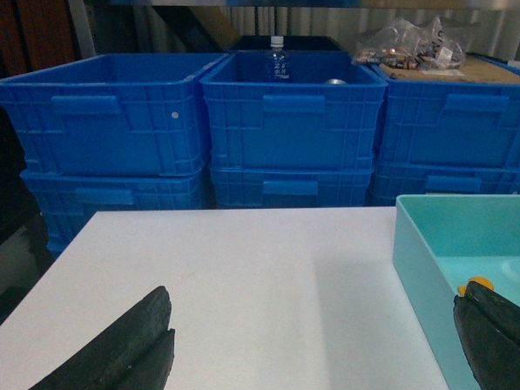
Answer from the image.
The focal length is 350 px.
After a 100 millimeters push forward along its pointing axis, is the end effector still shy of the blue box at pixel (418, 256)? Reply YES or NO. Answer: YES
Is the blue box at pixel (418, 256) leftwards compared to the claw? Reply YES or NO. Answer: NO
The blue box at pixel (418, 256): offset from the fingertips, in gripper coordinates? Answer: right 139 millimeters, down 173 millimeters, forward 237 millimeters
